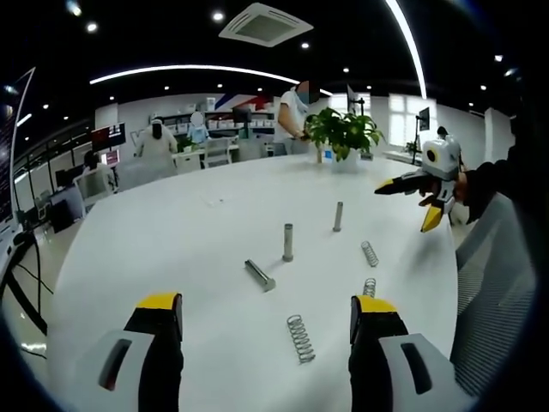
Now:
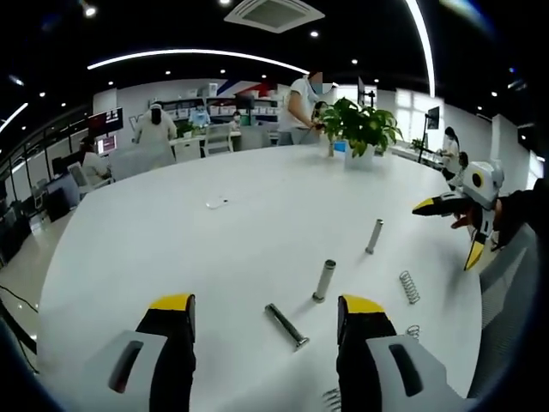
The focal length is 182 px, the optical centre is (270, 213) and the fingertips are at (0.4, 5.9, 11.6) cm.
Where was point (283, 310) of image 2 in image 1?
[257, 263]
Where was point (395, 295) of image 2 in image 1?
[358, 261]
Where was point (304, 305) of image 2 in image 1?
[275, 264]
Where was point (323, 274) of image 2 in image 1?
[285, 235]
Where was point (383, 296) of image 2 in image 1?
[347, 264]
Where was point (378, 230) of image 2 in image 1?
[340, 210]
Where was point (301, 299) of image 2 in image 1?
[273, 261]
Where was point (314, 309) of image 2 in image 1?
[283, 266]
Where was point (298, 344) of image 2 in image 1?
[266, 284]
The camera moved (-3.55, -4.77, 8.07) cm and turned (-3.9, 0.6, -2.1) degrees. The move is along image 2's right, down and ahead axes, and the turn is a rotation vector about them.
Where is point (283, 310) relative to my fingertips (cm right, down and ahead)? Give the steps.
In image 1: (257, 263)
Lens distortion: too large to triangulate
Estimated depth ~ 17.8 cm
Right of the camera ~ 1.4 cm
Down from the camera ~ 10.6 cm
From the fingertips = (right, down, depth) - fingertips = (1.4, 10.6, 17.8) - (0.4, 5.9, 11.6) = (1.0, 4.7, 6.2) cm
Would the fingertips close on that exact spot? no
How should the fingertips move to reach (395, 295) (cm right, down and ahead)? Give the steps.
In image 1: (358, 261)
Lens distortion: too large to triangulate
Estimated depth ~ 17.8 cm
Right of the camera ~ 16.4 cm
Down from the camera ~ 10.7 cm
From the fingertips = (right, down, depth) - fingertips = (16.4, 10.7, 17.8) - (0.4, 5.9, 11.6) = (16.0, 4.8, 6.2) cm
Would the fingertips close on that exact spot? no
